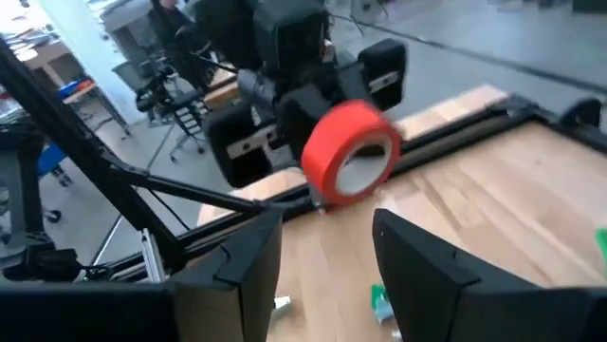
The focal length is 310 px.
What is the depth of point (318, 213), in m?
0.577
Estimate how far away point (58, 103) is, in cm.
45.4
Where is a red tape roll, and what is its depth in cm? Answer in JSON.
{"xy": [336, 136], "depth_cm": 17.6}
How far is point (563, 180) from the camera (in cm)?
42.9
